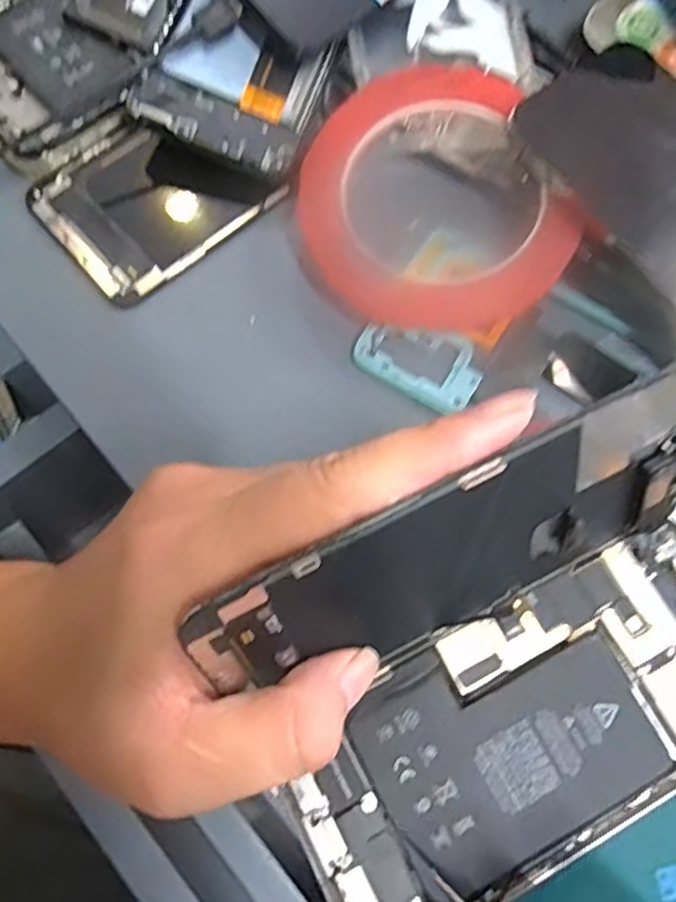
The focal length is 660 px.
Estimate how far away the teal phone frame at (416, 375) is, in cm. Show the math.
Edges: (366, 327), (475, 392)
Physical span ≈ 5.1 cm
Span in the image = sqrt((475 - 366)^2 + (392 - 327)^2) = 127 px
Distance from the camera = focal length * physical span / span in the image = 660 * 5.1 / 127 = 26.5 cm
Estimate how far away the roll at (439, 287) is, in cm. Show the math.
Edges: (295, 216), (584, 218)
Physical span ≈ 11.6 cm
Span in the image = sqrt((584 - 295)^2 + (218 - 216)^2) = 289 px
Distance from the camera = focal length * physical span / span in the image = 660 * 11.6 / 289 = 26.5 cm
